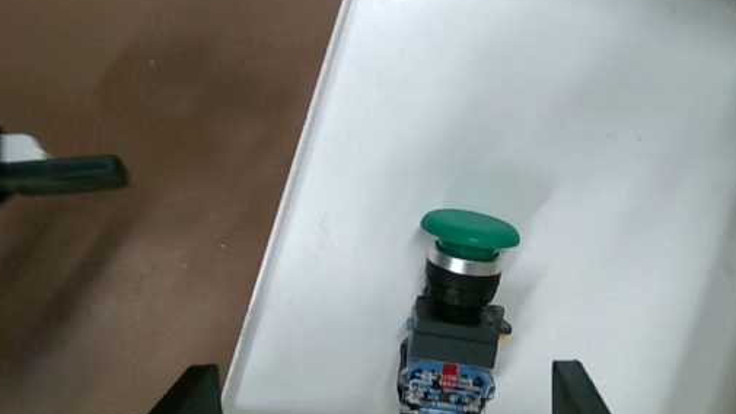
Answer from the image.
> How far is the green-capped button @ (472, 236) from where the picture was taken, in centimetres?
20.9 cm
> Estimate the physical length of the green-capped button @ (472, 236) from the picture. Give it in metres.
0.036 m
